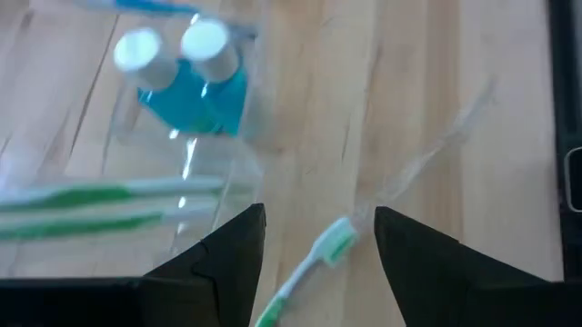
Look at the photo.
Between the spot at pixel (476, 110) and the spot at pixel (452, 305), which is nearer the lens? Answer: spot at pixel (452, 305)
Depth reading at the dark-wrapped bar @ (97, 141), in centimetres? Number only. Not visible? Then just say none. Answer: none
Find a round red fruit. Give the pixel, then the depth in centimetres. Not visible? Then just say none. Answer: none
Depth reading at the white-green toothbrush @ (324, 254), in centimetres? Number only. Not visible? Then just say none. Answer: 19.9
